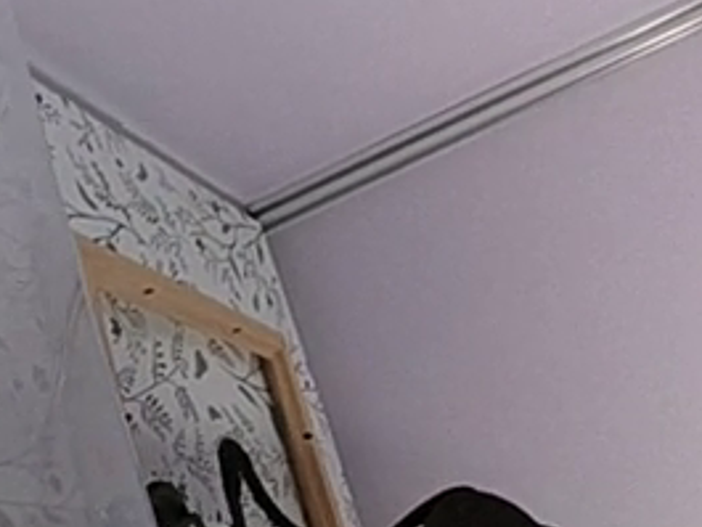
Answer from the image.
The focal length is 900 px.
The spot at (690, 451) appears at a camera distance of 87 cm.
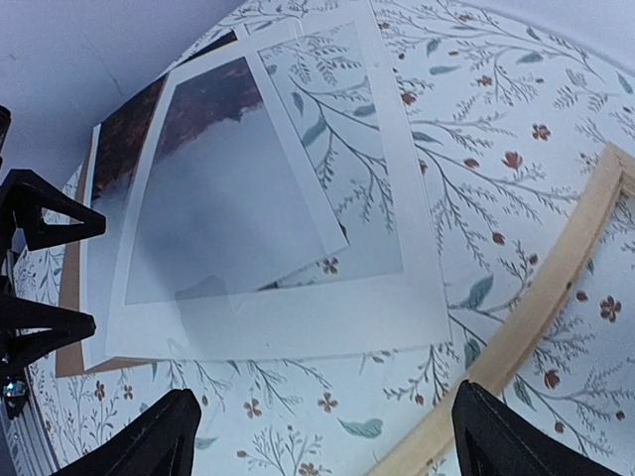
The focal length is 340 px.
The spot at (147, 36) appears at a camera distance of 45 cm.
